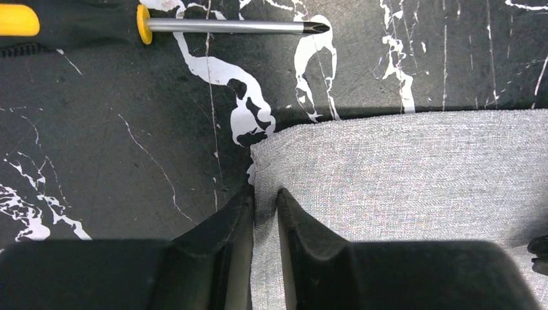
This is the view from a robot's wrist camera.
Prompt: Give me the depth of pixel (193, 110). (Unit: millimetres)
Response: About 132mm.

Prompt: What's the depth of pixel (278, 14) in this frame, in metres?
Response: About 0.118m.

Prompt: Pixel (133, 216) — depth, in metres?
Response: About 0.154m.

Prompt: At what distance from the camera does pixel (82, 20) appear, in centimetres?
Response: About 9.9cm.

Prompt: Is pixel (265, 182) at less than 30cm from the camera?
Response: Yep.

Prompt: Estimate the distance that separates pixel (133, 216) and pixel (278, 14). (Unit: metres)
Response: About 0.128m.

